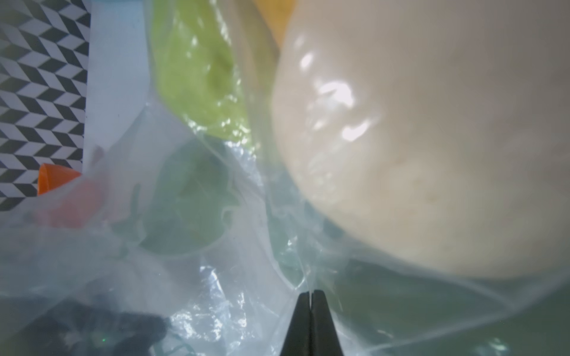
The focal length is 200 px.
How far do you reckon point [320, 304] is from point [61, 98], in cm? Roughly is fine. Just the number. 58
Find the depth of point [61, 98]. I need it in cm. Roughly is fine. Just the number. 38
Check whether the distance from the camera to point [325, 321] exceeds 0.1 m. Nope
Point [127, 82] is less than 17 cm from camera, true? Nope
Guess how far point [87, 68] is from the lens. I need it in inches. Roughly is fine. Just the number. 16
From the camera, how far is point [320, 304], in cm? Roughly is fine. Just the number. 8
